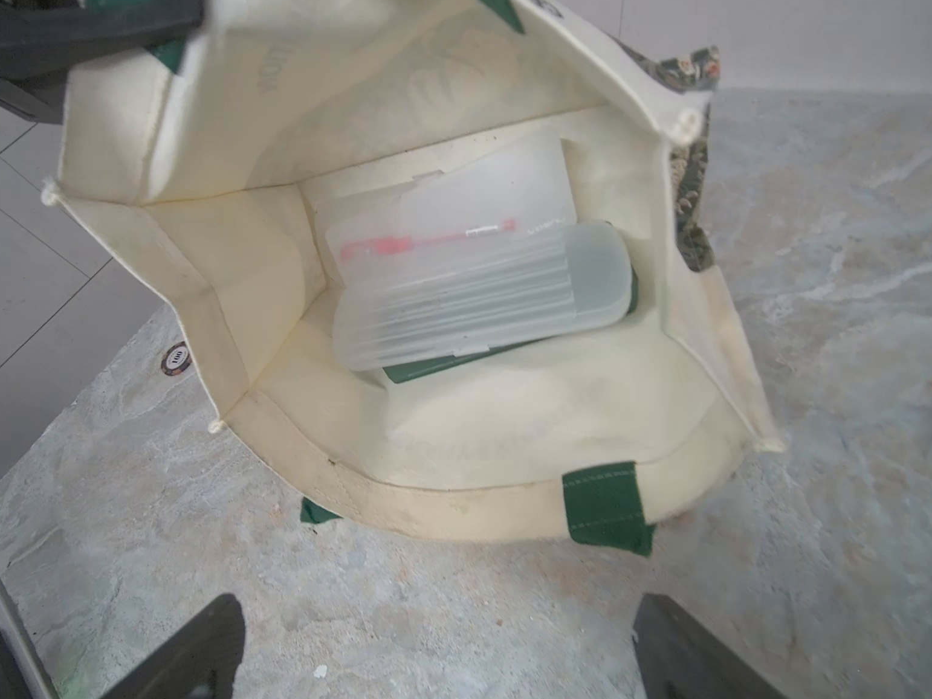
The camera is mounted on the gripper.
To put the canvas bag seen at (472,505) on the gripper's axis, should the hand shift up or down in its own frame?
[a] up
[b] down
b
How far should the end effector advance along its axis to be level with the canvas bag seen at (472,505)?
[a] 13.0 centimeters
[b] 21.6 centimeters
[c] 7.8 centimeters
a
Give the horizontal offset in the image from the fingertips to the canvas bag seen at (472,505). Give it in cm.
1.8 centimeters right
